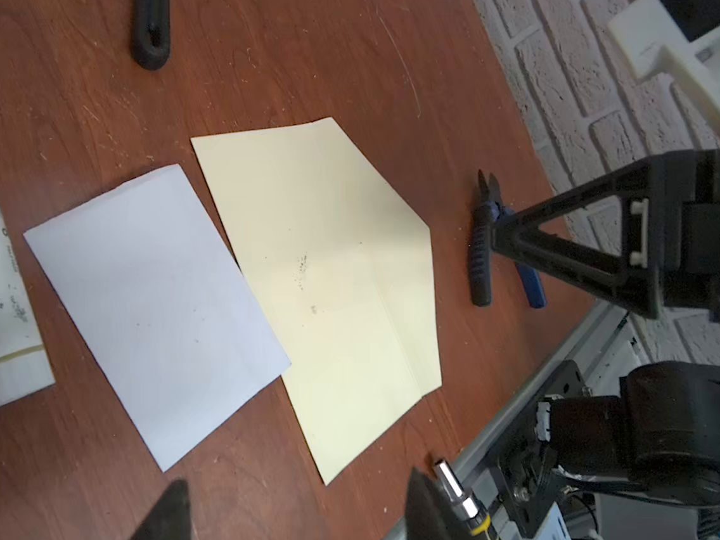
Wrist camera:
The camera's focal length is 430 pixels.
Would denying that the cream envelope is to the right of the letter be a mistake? yes
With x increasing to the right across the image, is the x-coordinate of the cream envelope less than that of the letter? no
